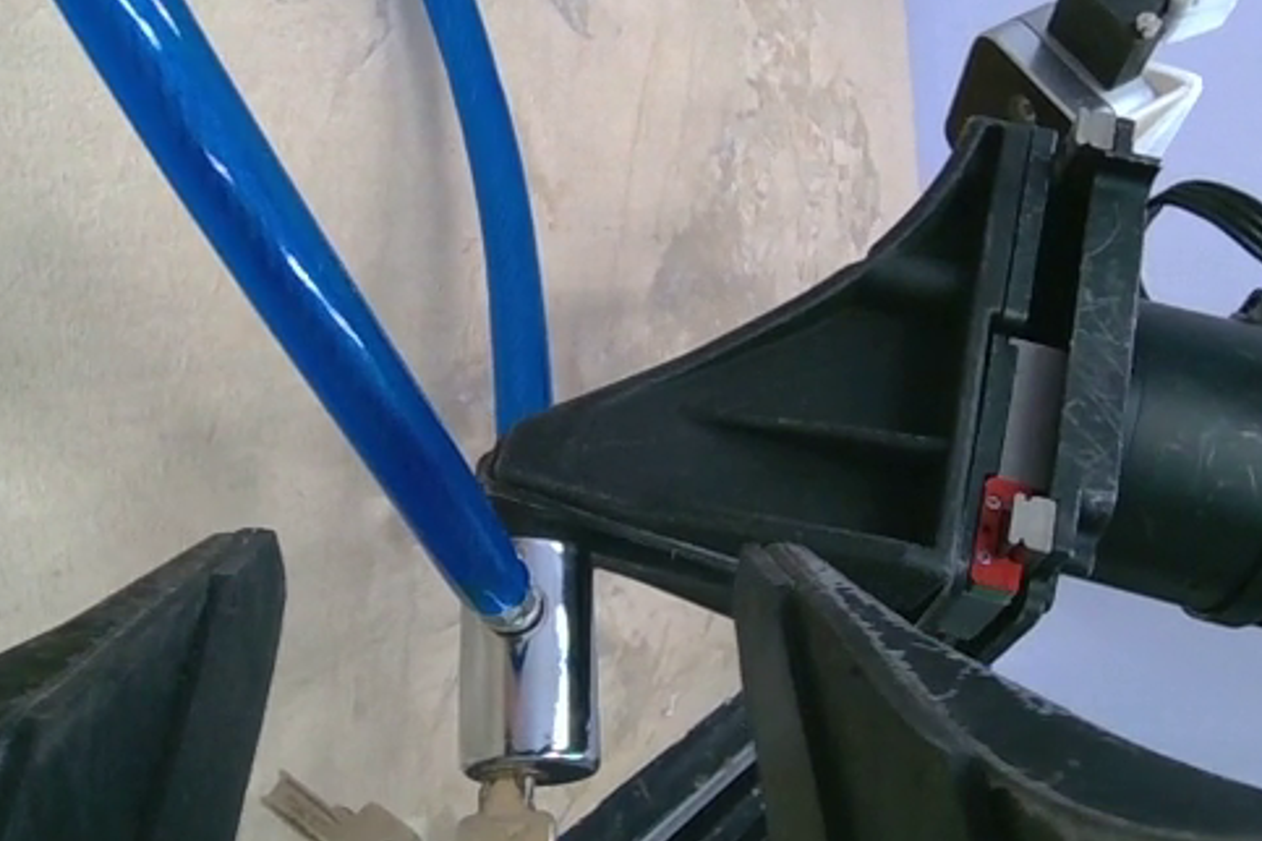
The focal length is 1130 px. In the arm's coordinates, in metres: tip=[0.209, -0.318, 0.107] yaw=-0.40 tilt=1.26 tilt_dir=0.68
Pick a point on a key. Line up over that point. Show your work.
Key: pixel (505, 839)
Going straight down, the gripper lands at: (73, 558)
Offset right in the image ≈ 0.040 m
Offset up in the image ≈ -0.046 m
Image right, in the arm's axes = (cos(yaw), sin(yaw)) = (cos(-0.40), sin(-0.40)) = (0.921, -0.389)
Image up, in the arm's axes = (-sin(yaw), cos(yaw)) = (0.389, 0.921)
Move = offset right · image right + offset up · image up = 0.040 · (0.921, -0.389) + (-0.046) · (0.389, 0.921) = (0.019, -0.058) m
Target = tip + move = (0.209, -0.318) + (0.019, -0.058) = (0.228, -0.376) m
Distance to move = √(0.019² + (-0.058)²) = 0.061 m
Lined up before the move (within 0.02 m)? 0.061 ≥ 0.02, so no
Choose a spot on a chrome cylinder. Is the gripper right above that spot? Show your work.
Chrome cylinder: pixel (529, 735)
Going straight down, the gripper lands at: (73, 558)
Offset right in the image ≈ 0.041 m
Offset up in the image ≈ -0.028 m
Image right, in the arm's axes = (cos(yaw), sin(yaw)) = (cos(-0.40), sin(-0.40)) = (0.921, -0.389)
Image up, in the arm's axes = (-sin(yaw), cos(yaw)) = (0.389, 0.921)
Move = offset right · image right + offset up · image up = 0.041 · (0.921, -0.389) + (-0.028) · (0.389, 0.921) = (0.027, -0.042) m
Target = tip + move = (0.209, -0.318) + (0.027, -0.042) = (0.236, -0.360) m
Distance to move = √(0.027² + (-0.042)²) = 0.050 m
Lined up (within 0.02 m)? 0.050 ≥ 0.02, so no
